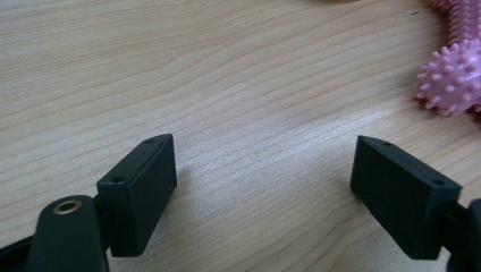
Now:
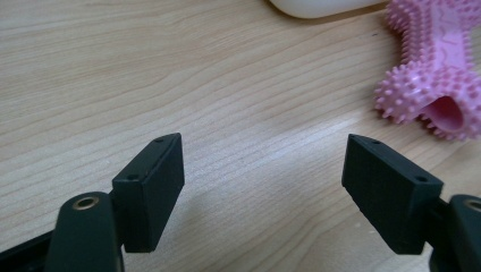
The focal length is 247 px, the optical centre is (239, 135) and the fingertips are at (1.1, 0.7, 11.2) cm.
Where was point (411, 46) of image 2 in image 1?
[464, 23]
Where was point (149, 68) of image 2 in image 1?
[156, 50]
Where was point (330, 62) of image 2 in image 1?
[362, 45]
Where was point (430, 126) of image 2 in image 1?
out of view
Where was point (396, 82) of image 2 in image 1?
[447, 64]
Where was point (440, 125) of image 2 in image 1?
out of view
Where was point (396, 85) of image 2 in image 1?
[447, 68]
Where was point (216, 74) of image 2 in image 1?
[230, 57]
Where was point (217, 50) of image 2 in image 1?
[232, 31]
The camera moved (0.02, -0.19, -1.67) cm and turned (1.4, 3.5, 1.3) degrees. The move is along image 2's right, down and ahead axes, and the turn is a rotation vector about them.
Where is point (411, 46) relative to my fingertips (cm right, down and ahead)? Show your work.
Same point in image 1: (464, 23)
Lens distortion: small
With the camera's turn undone = (464, 23) rotated by (-1.4, -3.5, -1.3) degrees = (433, 31)
Shift in x = 433 − 411 = 22 px
Pixels from centre = 433 − 239 = 194 px
Depth = (focal length × move right − pixels from centre × move ahead) ÷ shift = (247 × 0.02 − 194 × (-1.67)) ÷ 22 = (4.94 − (-323.98)) ÷ 22 = 328.92 ÷ 22 = 15.0 cm
Right of the camera ≈ 10.6 cm
Down from the camera ≈ -5.5 cm
From the fingertips = (right, down, depth) − fingertips = (10.6, -5.5, 15.0) − (1.1, 0.7, 11.2) = (9.5, -6.2, 3.8) cm
Is that point where the fingertips would close? no
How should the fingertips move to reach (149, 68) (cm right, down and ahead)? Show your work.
Same point in image 1: (156, 50)
Lens distortion: small
With the camera's turn undone = (156, 50) rotated by (-1.4, -3.5, -1.3) degrees = (138, 57)
Shift in x = 138 − 149 = -11 px
Pixels from centre = 138 − 239 = -101 px
Depth = (focal length × move right − pixels from centre × move ahead) ÷ shift = (247 × 0.02 − (-101) × (-1.67)) ÷ (-11) = (4.94 − 168.67) ÷ (-11) = -163.73 ÷ (-11) = 14.9 cm
Right of the camera = (x − centre x) × depth ÷ focal length = (149 − 239) × 14.9 ÷ 247 = -5.4 cm
Down from the camera = (y − centre y) × depth ÷ focal length = (68 − 135) × 14.9 ÷ 247 = -4.0 cm
From the fingertips = (right, down, depth) − fingertips = (-5.4, -4.0, 14.9) − (1.1, 0.7, 11.2) = (-6.5, -4.7, 3.7) cm
Is that point where the fingertips would close? no
